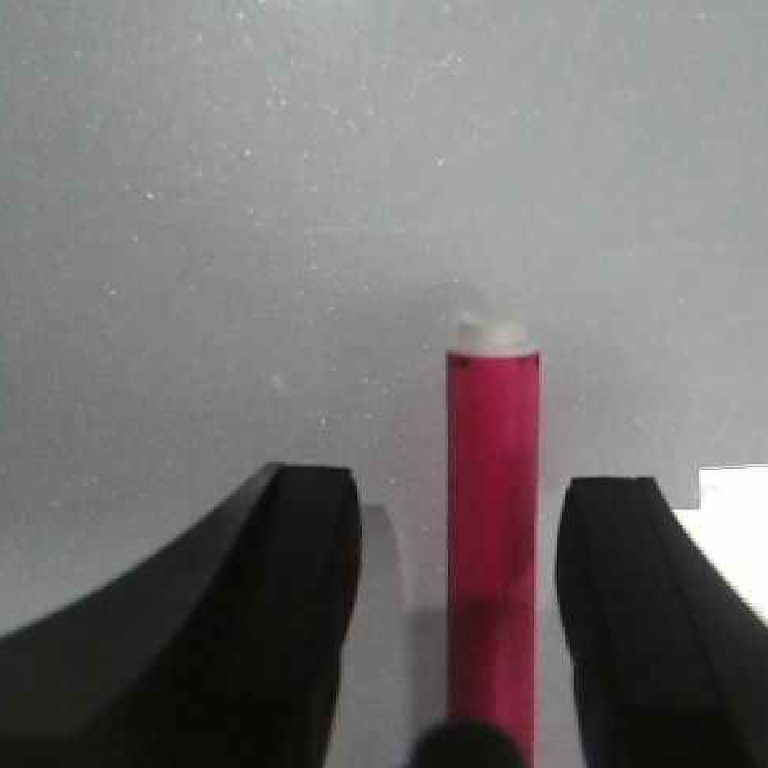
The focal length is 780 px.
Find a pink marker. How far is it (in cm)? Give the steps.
Location: (493, 360)
Endpoints: (493, 320), (493, 722)
Size in the image = 722 - 320 = 402 px
Real size: about 6.7 cm
Distance from the camera = focal length * real size / size in the image = 780 * 6.7 / 402 = 13.0 cm
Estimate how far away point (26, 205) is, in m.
0.132
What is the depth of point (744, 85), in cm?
13.7
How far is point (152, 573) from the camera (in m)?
0.083
